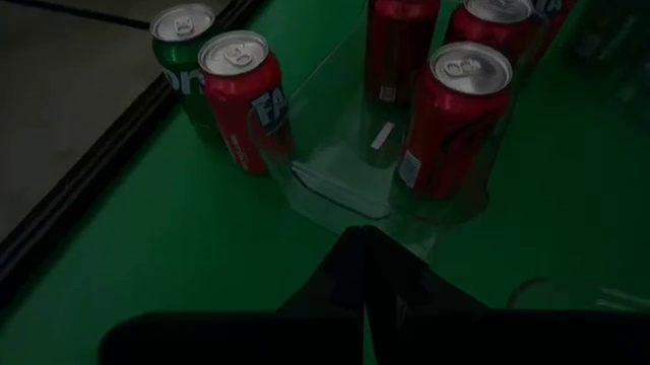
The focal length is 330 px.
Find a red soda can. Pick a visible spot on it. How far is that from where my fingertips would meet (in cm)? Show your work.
Where the fingertips would meet: pixel (357, 243), depth ≈ 11.0 cm
Red soda can: pixel (463, 92), depth ≈ 21.3 cm
Forward = object depth − fingertip depth = 21.3 − 11.0 = 10.3 cm
Right of the fingertips ≈ 7.9 cm
Down from the fingertips ≈ -8.0 cm
Total distance = √(forward² + right² + down²) = √(10.3² + 7.9² + (-8.0)²) = 15.2 cm
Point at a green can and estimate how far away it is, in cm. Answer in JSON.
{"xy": [184, 25], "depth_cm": 27.4}
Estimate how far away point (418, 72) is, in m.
0.33
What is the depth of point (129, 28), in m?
2.08
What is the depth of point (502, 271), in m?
0.28
